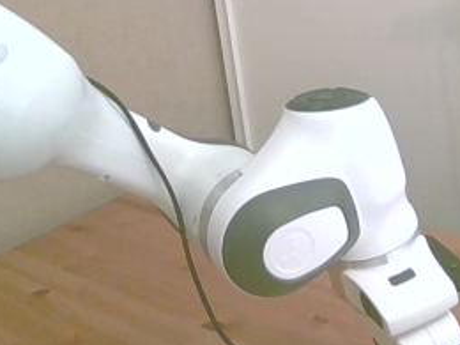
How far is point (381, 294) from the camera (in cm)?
54.0
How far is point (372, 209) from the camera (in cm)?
54.3
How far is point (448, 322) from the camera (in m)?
0.53
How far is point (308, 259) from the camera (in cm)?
50.9
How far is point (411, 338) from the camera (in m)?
0.53
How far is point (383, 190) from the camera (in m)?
0.54
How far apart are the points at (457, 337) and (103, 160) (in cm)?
30.6
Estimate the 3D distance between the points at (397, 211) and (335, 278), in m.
0.08
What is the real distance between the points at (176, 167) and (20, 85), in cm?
20.6
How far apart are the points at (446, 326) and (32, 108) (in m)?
0.34
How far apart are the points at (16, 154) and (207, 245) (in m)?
0.17
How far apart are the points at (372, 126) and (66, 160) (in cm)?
23.3
